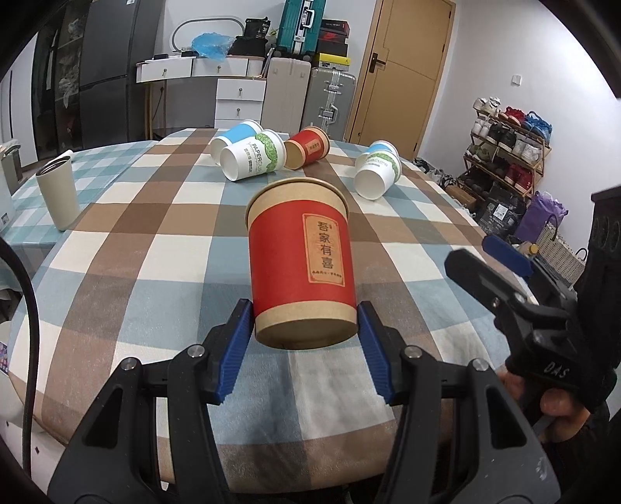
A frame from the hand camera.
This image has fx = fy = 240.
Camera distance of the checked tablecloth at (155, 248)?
Approximately 226 millimetres

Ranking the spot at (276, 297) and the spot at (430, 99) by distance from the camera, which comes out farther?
The spot at (430, 99)

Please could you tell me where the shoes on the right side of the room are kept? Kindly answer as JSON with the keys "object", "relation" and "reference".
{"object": "shoes", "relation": "on", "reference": "rack"}

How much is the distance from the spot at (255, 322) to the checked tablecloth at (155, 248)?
Approximately 179 millimetres

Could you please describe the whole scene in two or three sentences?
A gripper with blue-lined black jaws is holding a red paper cup above a round table covered with a checked cloth, where several more paper cups lie on their sides. Behind the table are suitcases, a white cabinet with drawers and a closed wooden door. A rack full of shoes stands against the wall on the right.

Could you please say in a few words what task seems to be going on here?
Picking up paper cups

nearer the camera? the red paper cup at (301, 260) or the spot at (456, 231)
The red paper cup at (301, 260)

